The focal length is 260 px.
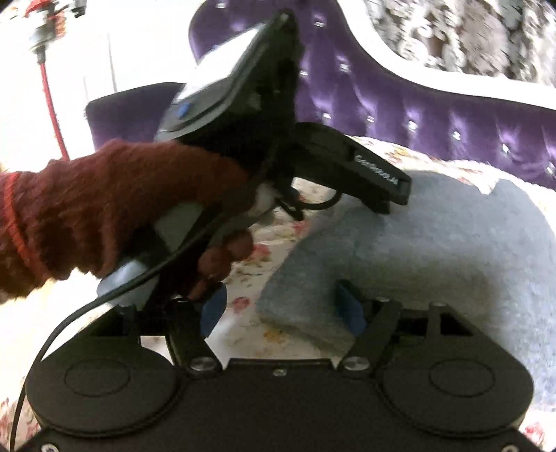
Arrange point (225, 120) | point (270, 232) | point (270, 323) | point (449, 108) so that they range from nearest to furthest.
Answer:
point (225, 120) → point (270, 323) → point (270, 232) → point (449, 108)

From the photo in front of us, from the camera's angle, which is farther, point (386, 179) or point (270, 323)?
point (386, 179)

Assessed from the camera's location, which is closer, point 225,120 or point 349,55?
point 225,120

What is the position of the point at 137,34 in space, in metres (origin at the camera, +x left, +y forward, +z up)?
(0.416, 0.503, 0.567)

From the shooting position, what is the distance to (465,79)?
31.4cm

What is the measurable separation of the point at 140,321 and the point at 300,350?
7.7 cm

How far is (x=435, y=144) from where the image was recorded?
385 mm

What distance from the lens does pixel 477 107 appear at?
307mm

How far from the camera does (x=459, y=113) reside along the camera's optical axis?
1.097 feet

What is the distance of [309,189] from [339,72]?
337mm

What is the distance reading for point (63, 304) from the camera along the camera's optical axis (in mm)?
205

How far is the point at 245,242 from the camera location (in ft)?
0.42

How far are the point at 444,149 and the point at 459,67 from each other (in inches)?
7.74

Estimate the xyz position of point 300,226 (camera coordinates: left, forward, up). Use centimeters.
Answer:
(-1.7, 21.8, 0.4)

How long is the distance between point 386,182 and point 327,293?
0.267ft

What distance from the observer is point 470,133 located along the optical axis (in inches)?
12.98

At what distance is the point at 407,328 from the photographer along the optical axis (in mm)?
77

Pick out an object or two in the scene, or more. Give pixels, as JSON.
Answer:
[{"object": "red cord", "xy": [50, 101]}, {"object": "black cable", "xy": [104, 299]}]
